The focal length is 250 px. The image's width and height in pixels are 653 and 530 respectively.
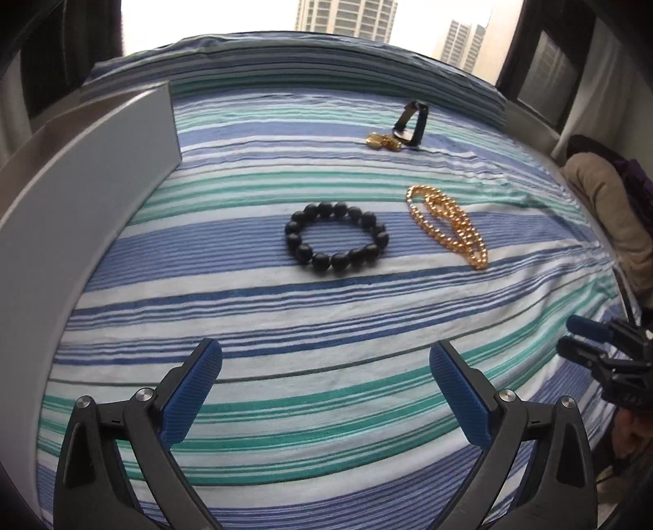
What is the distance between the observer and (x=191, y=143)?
0.847 ft

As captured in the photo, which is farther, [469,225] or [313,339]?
[469,225]

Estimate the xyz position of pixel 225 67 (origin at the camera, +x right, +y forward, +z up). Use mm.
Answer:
(-204, 362, 418)

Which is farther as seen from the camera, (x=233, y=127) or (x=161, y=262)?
(x=233, y=127)

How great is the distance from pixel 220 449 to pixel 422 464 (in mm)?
113

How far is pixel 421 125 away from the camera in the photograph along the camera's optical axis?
289 mm

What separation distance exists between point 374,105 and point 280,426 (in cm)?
51.6

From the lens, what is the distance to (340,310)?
15.9 cm

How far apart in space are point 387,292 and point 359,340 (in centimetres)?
4.2

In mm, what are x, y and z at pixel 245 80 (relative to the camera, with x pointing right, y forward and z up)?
(-165, 398, 397)

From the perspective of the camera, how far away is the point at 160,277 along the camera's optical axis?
0.153 meters

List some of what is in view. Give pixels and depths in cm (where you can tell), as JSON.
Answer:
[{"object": "grey box", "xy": [94, 171]}, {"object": "striped bedsheet", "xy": [285, 310], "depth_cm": 15.4}, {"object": "black bead bracelet", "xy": [337, 238]}, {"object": "black watch", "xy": [409, 122]}, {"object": "gold bead necklace", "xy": [449, 222]}]

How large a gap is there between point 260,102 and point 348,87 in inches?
9.14

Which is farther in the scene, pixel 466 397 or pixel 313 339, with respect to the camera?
pixel 313 339

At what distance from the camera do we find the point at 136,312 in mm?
134

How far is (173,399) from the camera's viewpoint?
0.064 metres

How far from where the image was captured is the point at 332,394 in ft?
0.420

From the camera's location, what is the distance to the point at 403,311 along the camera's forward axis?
0.164 m
